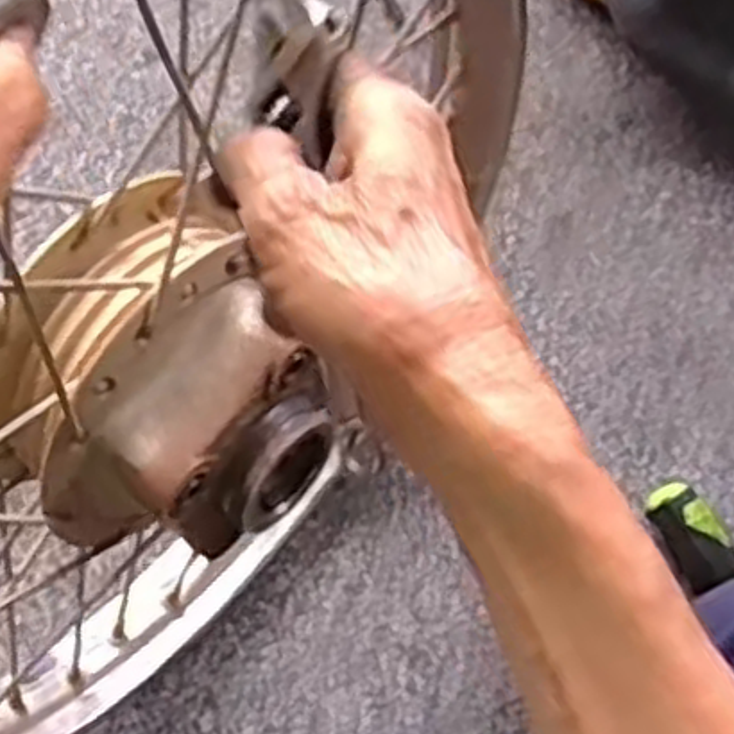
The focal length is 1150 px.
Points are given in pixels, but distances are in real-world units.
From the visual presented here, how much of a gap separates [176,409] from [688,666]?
22.3 centimetres

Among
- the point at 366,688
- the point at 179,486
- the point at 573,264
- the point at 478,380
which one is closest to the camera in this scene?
the point at 478,380

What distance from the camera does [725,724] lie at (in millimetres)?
278

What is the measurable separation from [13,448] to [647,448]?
43.3cm

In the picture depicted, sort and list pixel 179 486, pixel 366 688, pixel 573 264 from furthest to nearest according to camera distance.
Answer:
pixel 573 264
pixel 366 688
pixel 179 486

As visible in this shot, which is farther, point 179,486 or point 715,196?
point 715,196

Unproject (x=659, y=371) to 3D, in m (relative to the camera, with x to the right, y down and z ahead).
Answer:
(0.187, 0.002, 0.776)

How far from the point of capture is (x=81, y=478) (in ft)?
1.485

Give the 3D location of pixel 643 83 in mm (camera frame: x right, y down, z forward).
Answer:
(192, -200, 833)

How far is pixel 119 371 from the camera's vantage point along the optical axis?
425mm

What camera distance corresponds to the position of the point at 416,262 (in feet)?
0.908

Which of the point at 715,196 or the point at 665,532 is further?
the point at 715,196

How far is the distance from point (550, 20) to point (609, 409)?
290mm

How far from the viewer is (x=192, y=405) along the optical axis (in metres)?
0.438

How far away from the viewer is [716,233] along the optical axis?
807 millimetres

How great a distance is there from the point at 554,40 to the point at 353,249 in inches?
24.35

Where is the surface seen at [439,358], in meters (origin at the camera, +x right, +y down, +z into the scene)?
(0.016, -0.002, 0.270)

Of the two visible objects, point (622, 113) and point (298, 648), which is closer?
point (298, 648)

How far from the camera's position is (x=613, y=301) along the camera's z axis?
787 millimetres

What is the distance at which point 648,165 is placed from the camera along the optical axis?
0.821 m

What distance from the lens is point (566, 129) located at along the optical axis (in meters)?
0.820

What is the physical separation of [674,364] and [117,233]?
0.445m

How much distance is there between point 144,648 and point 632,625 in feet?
1.386
